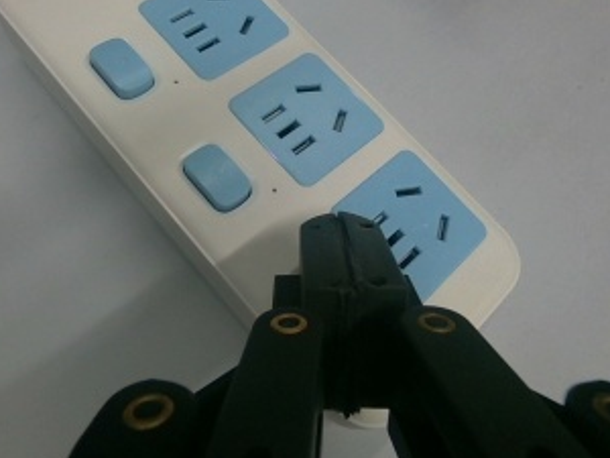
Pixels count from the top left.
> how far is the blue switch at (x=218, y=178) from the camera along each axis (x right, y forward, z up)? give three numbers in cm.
(-2.0, 11.4, 1.2)
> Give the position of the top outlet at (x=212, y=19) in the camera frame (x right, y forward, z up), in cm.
(-2.5, 13.2, 6.2)
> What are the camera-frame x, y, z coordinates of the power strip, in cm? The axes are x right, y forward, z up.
(-1.4, 12.1, 2.5)
